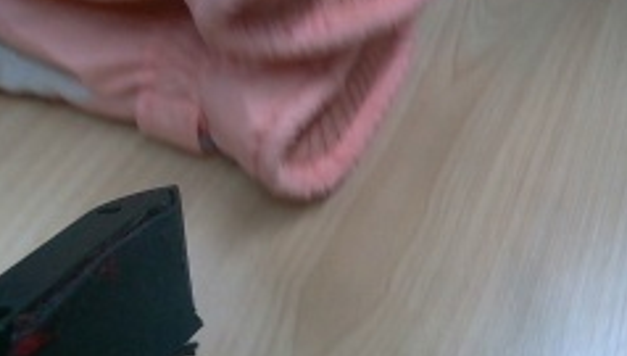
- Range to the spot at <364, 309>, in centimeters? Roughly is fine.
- About 16 centimeters.
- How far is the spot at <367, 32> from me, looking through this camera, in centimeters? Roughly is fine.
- 15 centimeters, roughly.
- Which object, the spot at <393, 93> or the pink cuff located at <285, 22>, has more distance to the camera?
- The spot at <393, 93>.
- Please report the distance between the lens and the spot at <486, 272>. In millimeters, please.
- The camera is 168 millimeters from the spot at <486, 272>.
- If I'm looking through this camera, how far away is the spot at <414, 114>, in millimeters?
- It's 209 millimeters away.
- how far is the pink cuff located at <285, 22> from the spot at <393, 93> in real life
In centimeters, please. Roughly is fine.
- ~8 centimeters
